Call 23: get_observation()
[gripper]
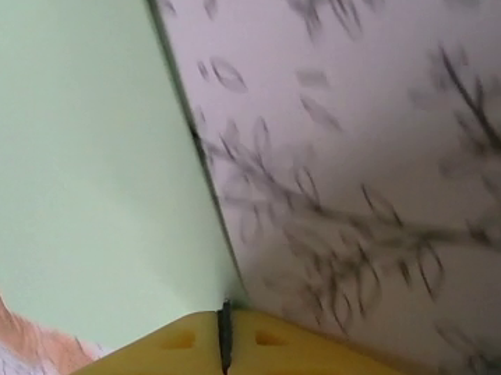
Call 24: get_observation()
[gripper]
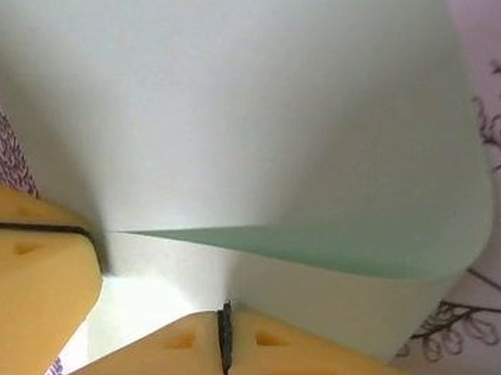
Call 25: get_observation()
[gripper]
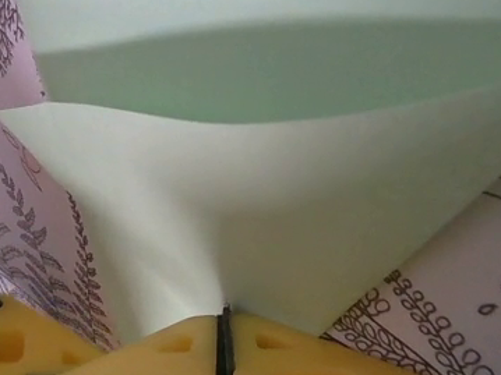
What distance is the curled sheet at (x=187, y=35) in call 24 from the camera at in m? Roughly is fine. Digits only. 0.08
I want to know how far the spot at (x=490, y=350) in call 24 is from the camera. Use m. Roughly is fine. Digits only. 0.07
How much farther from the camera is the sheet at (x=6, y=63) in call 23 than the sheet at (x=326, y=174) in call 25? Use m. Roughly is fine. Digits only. 0.03
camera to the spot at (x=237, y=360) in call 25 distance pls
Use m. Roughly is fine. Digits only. 0.08
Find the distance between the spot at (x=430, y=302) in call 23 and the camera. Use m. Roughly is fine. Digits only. 0.07
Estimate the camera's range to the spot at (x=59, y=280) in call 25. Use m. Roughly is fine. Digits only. 0.14
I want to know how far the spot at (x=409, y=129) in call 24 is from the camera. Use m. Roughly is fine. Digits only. 0.07
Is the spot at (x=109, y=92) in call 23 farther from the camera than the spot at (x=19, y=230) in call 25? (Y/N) N
